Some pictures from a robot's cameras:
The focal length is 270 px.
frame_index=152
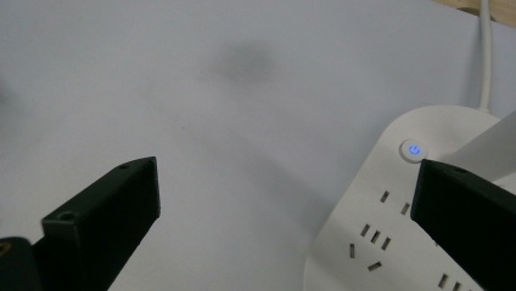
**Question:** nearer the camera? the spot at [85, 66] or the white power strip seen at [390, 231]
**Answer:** The white power strip seen at [390, 231]

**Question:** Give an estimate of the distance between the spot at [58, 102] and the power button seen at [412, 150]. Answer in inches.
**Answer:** 12.8 in

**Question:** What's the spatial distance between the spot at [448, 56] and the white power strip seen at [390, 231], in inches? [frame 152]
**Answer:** 6.6 in

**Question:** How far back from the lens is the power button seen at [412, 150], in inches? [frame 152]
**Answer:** 6.6 in

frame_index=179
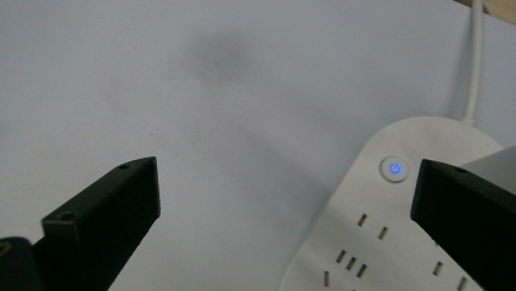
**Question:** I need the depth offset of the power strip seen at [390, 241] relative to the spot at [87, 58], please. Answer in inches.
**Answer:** -4.2 in

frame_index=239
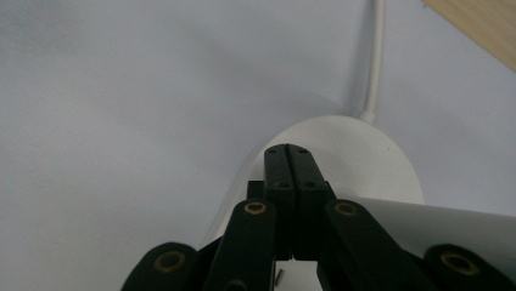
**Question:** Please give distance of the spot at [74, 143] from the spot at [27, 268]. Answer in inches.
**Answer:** 2.4 in

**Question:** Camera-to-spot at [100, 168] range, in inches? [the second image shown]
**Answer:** 8.4 in

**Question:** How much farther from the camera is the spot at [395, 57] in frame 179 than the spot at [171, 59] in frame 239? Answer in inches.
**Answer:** 2.5 in

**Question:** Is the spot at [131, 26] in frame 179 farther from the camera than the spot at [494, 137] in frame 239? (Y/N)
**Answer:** Y

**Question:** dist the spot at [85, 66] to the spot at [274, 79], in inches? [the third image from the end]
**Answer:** 8.3 in

